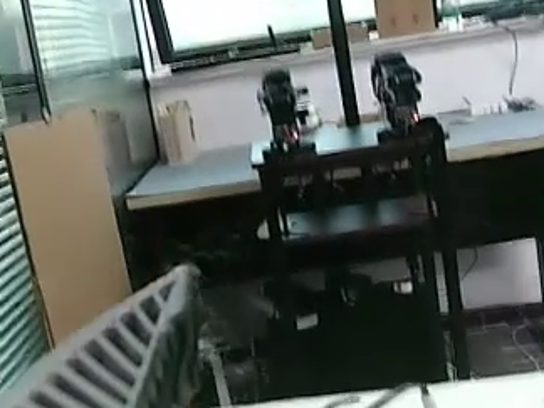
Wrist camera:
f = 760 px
Is the surface at [479, 123] nearer than 5 m to the camera or not? Answer yes or no. -> Yes
Is the surface at [303, 5] nearer than 1.4 m to the camera or not? Answer yes or no. -> No
Is the surface at [345, 334] nearer than 2.3 m to the camera or not? Answer yes or no. -> Yes
Is the surface at [543, 249] nearer than 1 m to the camera or not? Answer yes or no. -> No
Is the surface at [52, 17] nearer than 0.7 m to the camera or not? Answer yes or no. -> No
